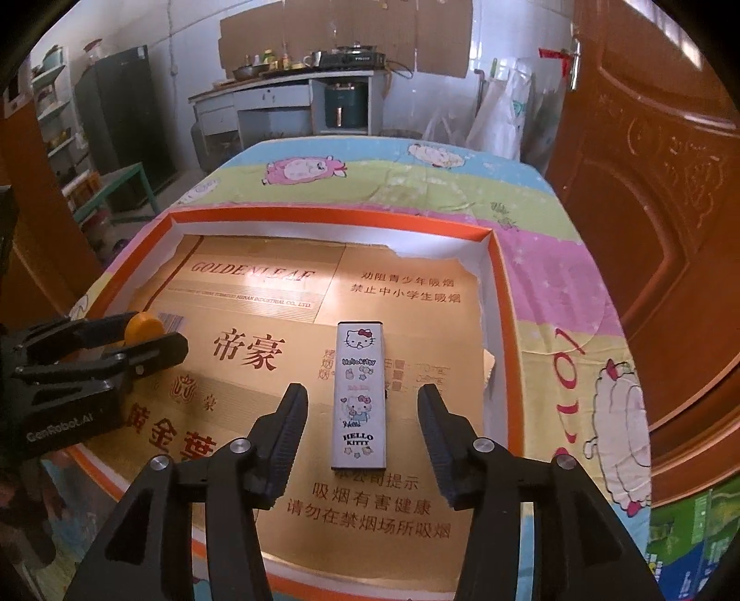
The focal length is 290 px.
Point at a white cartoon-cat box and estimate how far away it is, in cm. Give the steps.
Pixel: (360, 393)
Opposite edges: (333, 396), (386, 396)
Size in pixels = 386 - 333 = 53 px
Physical size ≈ 2.5 cm
Distance = focal length * physical size / size in pixels = 290 * 2.5 / 53 = 13.7 cm
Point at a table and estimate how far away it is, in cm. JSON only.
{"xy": [532, 259], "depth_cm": 22.5}
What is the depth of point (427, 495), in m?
0.114
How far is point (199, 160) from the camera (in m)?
1.753
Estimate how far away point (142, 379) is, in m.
0.148
